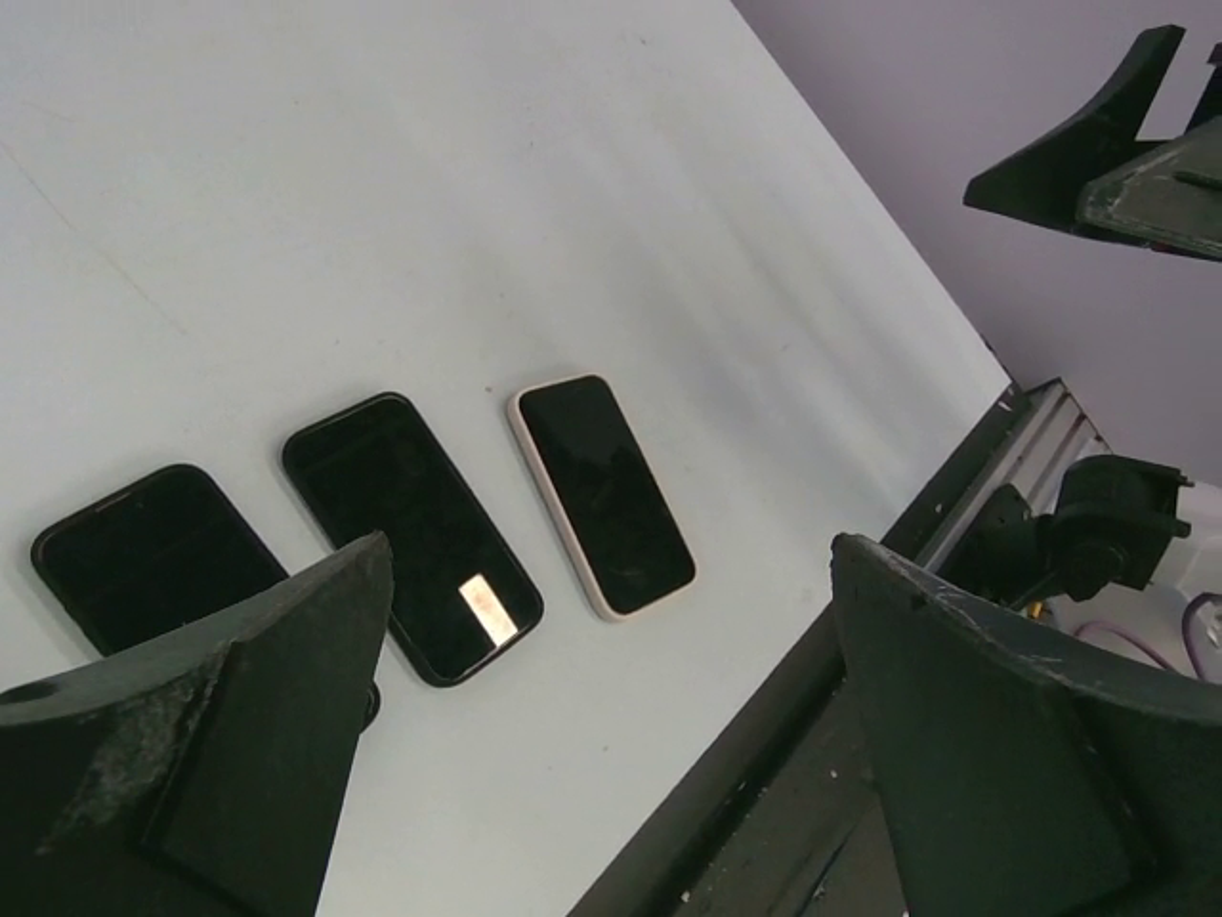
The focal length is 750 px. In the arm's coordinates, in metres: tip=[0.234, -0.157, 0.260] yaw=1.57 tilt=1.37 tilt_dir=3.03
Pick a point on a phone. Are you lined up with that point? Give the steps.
Phone: pixel (621, 535)
Where the gripper would land, going straight down: (364, 713)
Error right in the picture ≈ 0.133 m
Error up in the picture ≈ 0.109 m
Picture right, in the arm's axes = (cos(yaw), sin(yaw)) = (cos(1.57), sin(1.57)) = (0.001, 1.000)
Picture up, in the arm's axes = (-sin(yaw), cos(yaw)) = (-1.000, 0.001)
Move = error right × picture right + error up × picture up = 0.133 × (0.001, 1.000) + 0.109 × (-1.000, 0.001) = (-0.109, 0.133) m
Goal = tip + move = (0.234, -0.157) + (-0.109, 0.133) = (0.125, -0.024) m
Distance to move = √((-0.109)² + 0.133²) = 0.172 m
Lined up (within 0.02 m)? 0.172 ≥ 0.02, so no
